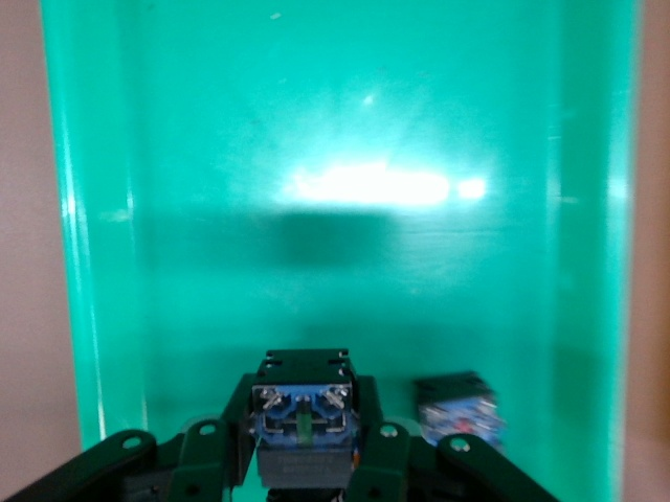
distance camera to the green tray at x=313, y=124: 196 mm.
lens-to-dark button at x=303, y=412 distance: 131 mm.
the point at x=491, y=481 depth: 94 mm.
